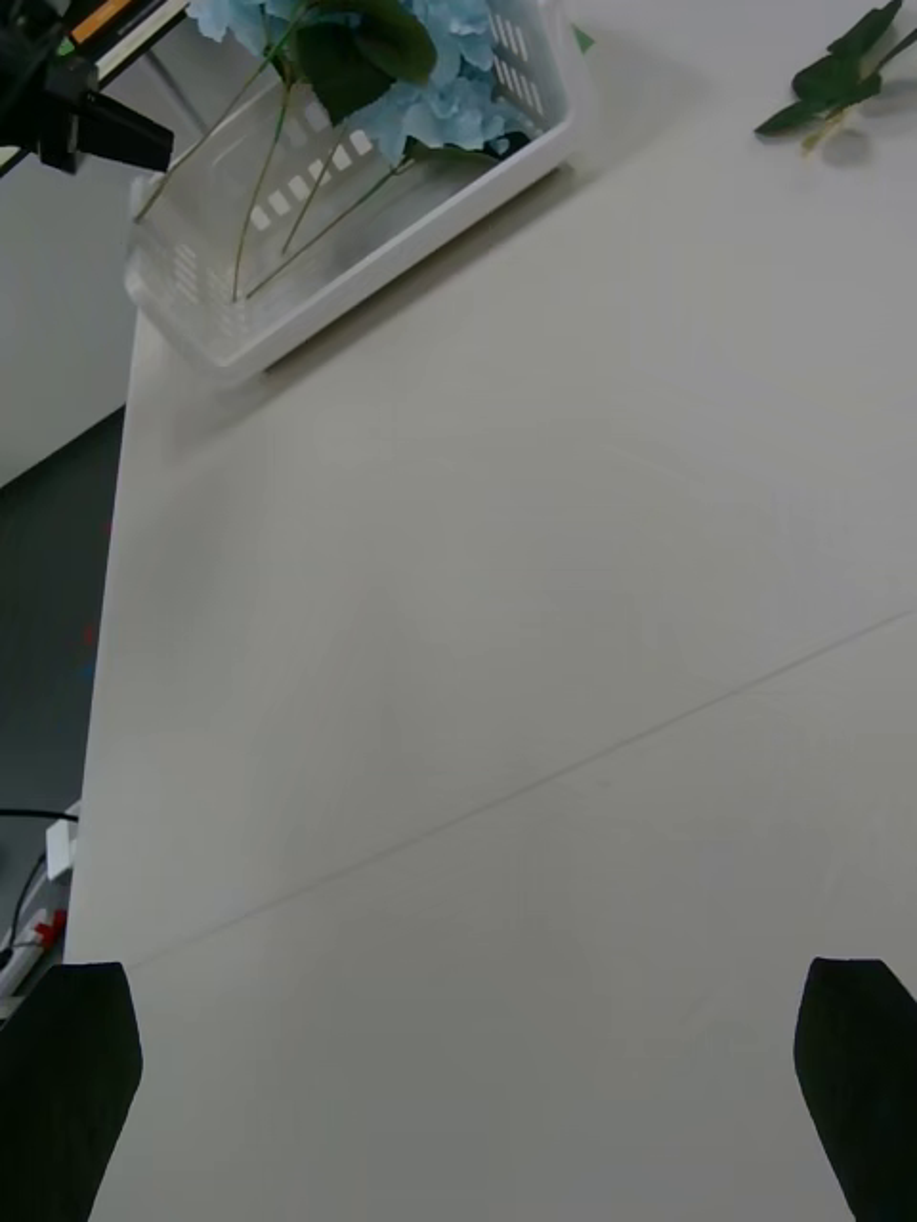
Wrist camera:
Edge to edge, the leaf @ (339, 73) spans 4.6 cm.
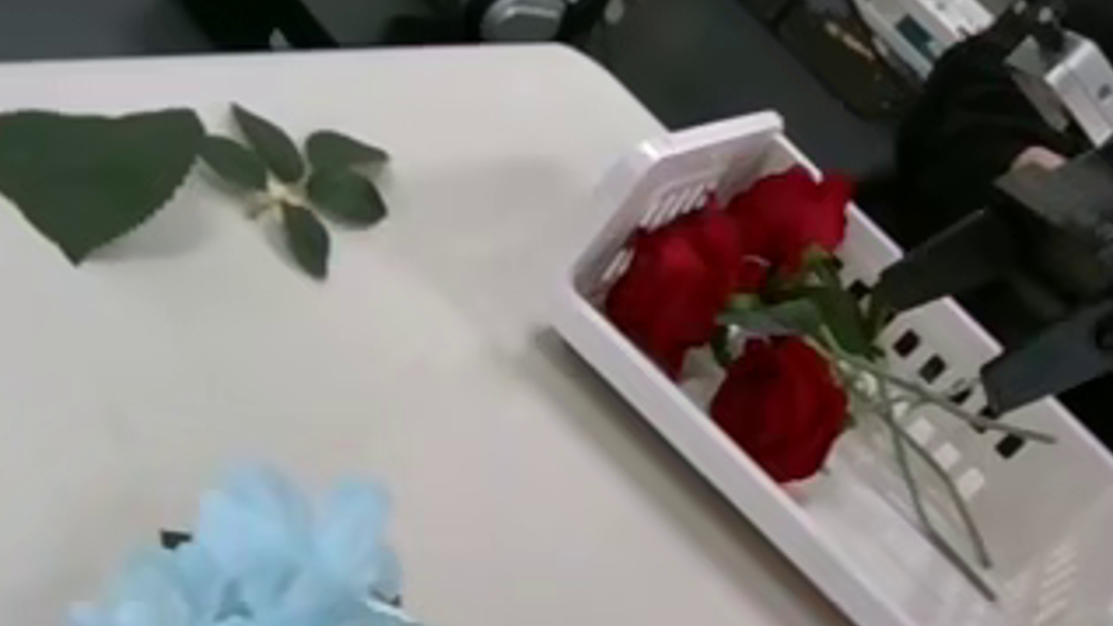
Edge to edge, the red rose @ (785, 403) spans 7.1 cm.
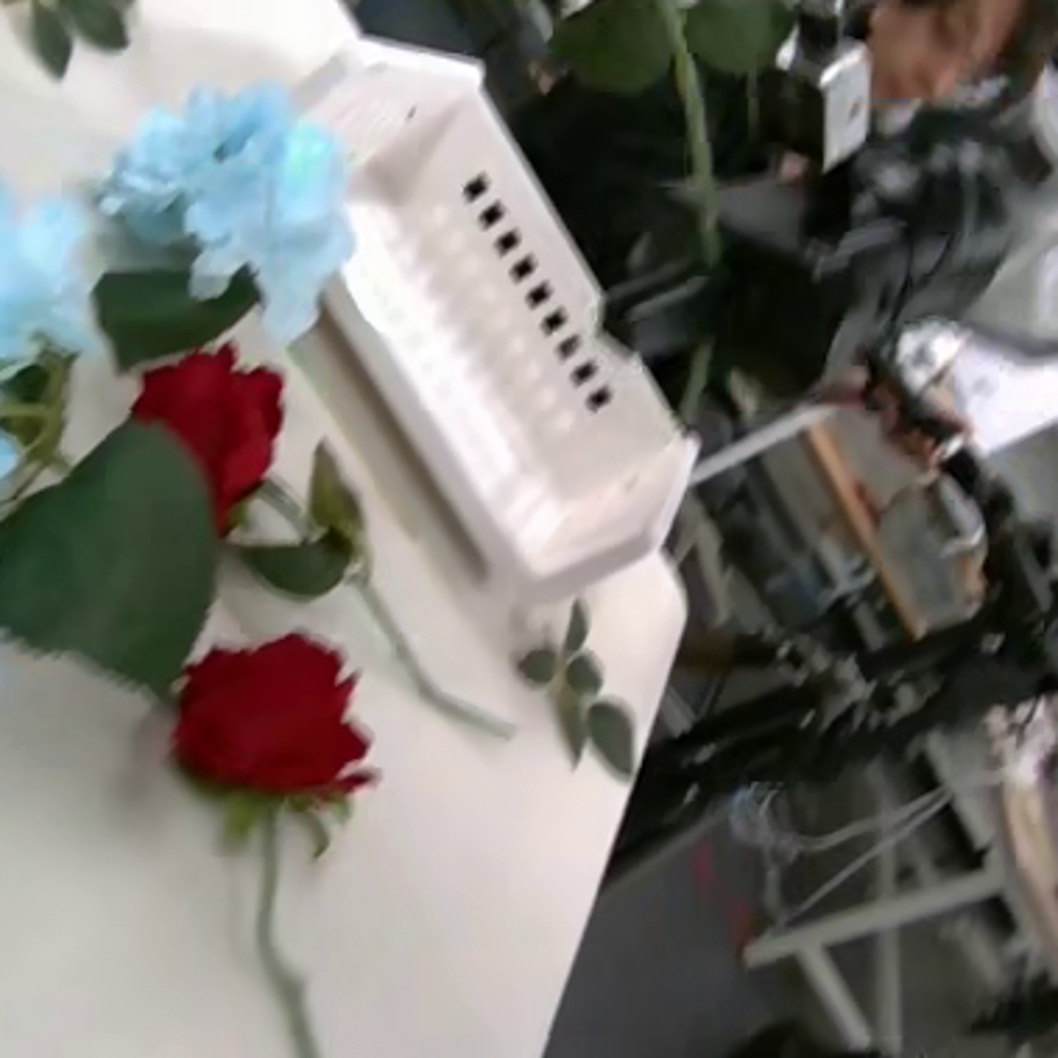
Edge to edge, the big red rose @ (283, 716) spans 6.9 cm.
